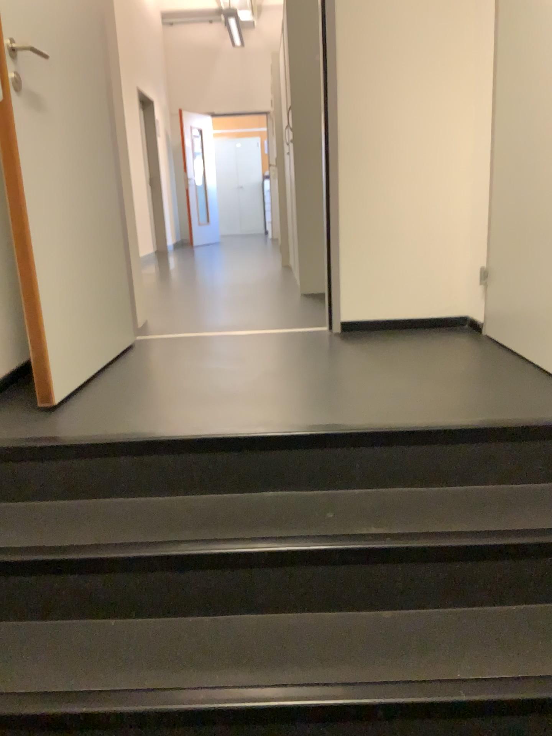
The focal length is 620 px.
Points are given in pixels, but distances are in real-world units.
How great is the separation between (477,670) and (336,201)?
1930 mm

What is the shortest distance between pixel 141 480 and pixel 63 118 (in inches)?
48.0

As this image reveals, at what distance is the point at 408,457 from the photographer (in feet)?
5.26

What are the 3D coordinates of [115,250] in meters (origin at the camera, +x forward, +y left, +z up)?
(2.52, 0.65, 0.45)

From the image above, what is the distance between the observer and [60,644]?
53.3 inches

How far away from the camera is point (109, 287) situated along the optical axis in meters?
2.45

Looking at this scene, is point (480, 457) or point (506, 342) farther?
point (506, 342)

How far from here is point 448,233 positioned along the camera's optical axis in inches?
107

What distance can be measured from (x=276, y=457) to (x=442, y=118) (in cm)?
174

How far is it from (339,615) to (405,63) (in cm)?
216

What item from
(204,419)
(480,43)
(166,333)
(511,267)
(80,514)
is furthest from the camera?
(166,333)

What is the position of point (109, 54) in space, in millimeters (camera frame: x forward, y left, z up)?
(2467, 662, 1220)

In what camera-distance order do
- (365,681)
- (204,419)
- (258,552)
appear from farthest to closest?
(204,419) > (258,552) > (365,681)

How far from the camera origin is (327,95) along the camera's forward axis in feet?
8.20

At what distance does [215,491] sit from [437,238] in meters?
1.64

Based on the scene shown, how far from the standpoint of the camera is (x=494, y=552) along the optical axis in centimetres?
140

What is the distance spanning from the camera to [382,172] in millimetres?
2643

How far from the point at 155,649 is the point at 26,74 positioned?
1578 millimetres

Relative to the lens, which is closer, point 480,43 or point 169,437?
point 169,437

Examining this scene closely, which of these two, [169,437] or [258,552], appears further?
[169,437]

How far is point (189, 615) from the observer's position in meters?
1.42

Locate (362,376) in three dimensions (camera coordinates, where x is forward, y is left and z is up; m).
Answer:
(2.09, -0.30, -0.06)

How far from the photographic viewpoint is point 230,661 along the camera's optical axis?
4.22 ft
